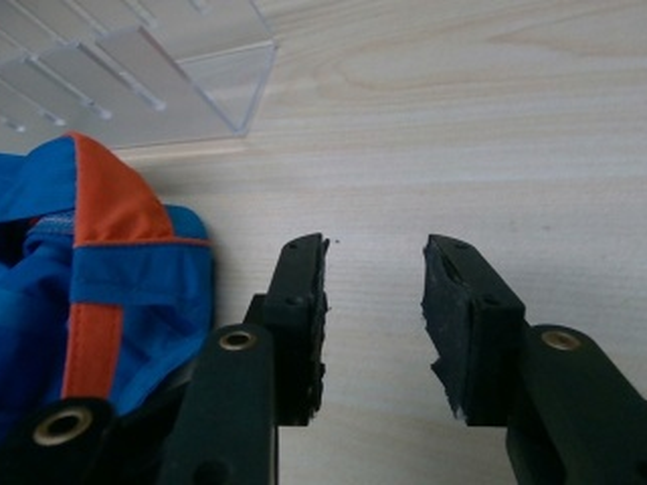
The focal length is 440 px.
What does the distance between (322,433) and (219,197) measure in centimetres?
11.5

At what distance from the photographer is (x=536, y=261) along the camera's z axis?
133 millimetres

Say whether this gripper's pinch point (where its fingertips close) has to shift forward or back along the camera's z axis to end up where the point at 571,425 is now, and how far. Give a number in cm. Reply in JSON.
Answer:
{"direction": "back", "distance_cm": 5.9}

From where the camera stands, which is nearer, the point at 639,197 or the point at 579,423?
the point at 579,423

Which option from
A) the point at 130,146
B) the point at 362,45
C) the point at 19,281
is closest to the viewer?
the point at 19,281

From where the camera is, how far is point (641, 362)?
0.111m

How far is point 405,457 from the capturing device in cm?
12.6

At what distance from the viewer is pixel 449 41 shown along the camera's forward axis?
0.186m

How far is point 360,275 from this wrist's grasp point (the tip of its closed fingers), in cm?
4.4

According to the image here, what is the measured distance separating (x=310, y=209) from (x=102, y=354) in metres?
0.090

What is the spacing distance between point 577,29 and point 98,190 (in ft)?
0.622

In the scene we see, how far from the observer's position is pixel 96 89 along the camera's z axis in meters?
0.204

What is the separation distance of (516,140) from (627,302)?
65 millimetres

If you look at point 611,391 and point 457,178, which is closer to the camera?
point 611,391

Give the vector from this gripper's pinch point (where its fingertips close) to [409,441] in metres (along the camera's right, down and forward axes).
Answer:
(0.013, 0.050, 0.015)

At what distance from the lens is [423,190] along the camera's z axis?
6.31 inches

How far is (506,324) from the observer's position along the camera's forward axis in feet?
0.235

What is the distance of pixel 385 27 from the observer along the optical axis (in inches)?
8.14

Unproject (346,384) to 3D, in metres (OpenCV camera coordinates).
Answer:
(0.008, 0.046, 0.142)

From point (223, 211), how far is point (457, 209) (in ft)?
0.340

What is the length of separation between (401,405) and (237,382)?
8.4 centimetres

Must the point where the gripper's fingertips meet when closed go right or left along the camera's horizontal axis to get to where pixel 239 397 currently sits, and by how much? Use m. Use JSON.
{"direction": "left", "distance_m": 0.024}

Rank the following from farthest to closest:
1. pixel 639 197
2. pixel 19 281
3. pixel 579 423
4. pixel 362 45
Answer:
pixel 362 45 → pixel 19 281 → pixel 639 197 → pixel 579 423

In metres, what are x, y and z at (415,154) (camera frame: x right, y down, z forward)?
(0.036, -0.034, 0.168)

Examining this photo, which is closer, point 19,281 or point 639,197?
point 639,197

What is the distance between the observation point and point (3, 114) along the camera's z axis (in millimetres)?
249

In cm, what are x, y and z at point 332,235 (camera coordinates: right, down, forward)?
(0.4, -0.3, 16.9)
